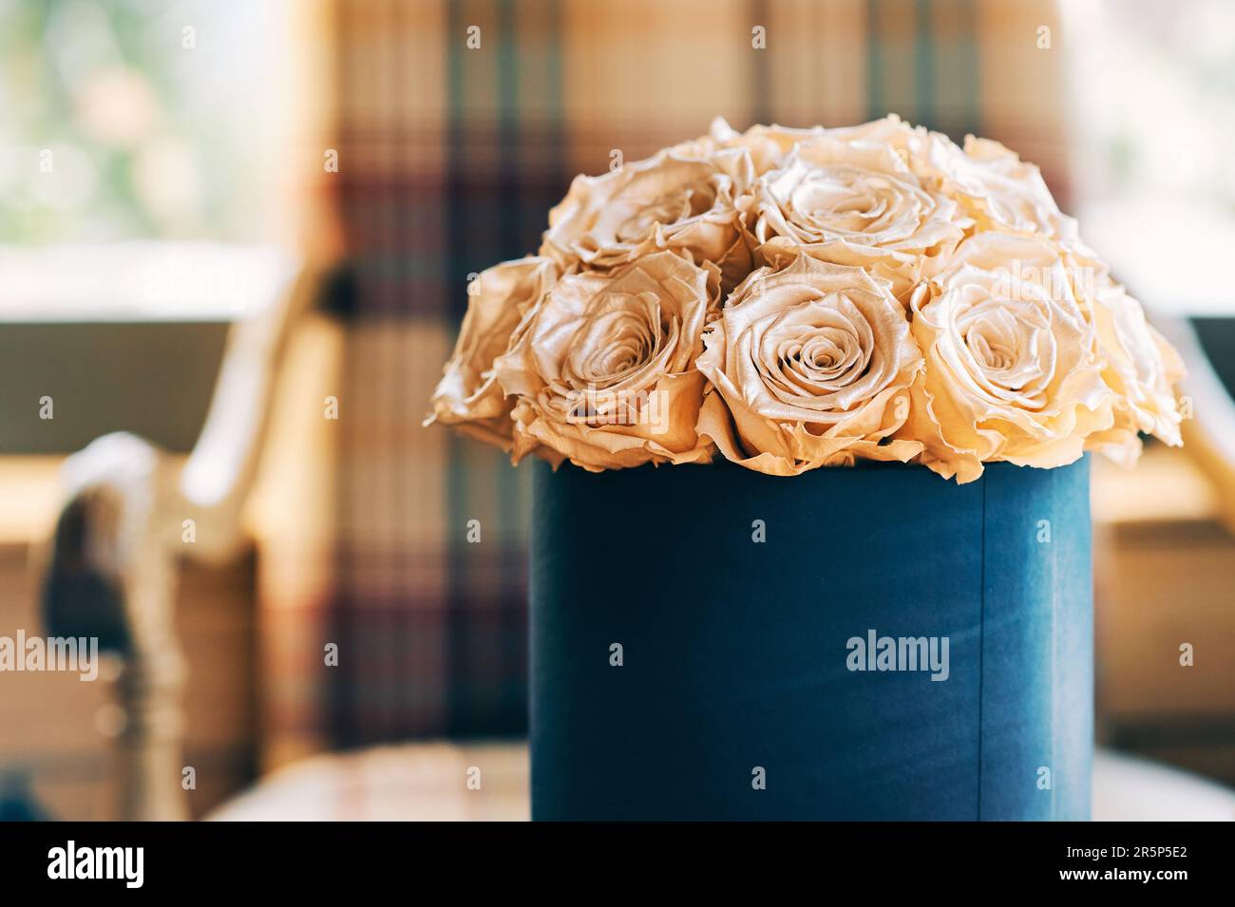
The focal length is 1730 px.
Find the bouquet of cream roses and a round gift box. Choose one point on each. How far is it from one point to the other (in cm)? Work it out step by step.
Bouquet of cream roses: at (809, 313), depth ≈ 55.1 cm
Round gift box: at (807, 646), depth ≈ 56.2 cm
Offset across the image ≈ 10.7 cm
Depth offset = 56.2 − 55.1 = 1.1 cm
Straight-line distance = √(offset across the image² + depth offset²) = √(10.7² + 1.1²) = 10.8 cm
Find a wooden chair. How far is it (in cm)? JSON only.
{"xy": [163, 528], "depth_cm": 92.3}
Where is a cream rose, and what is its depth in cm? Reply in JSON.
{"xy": [1004, 362], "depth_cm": 55.9}
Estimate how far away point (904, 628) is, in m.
0.560
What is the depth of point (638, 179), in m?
0.616
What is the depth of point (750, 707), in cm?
56.4
